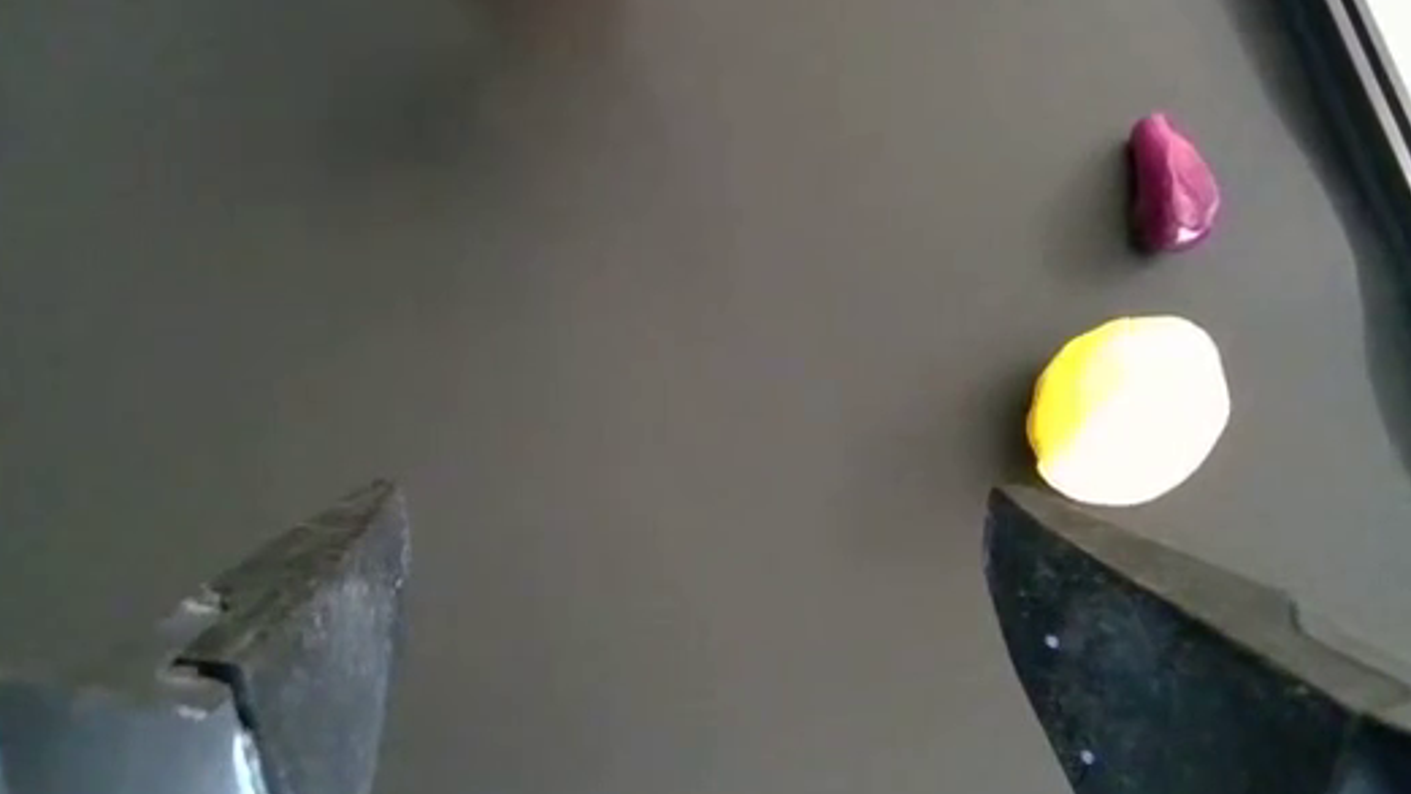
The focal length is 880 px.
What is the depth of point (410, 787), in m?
0.228
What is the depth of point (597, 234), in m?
0.292
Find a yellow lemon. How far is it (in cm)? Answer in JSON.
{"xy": [1133, 405], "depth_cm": 25.6}
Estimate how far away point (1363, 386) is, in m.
0.314
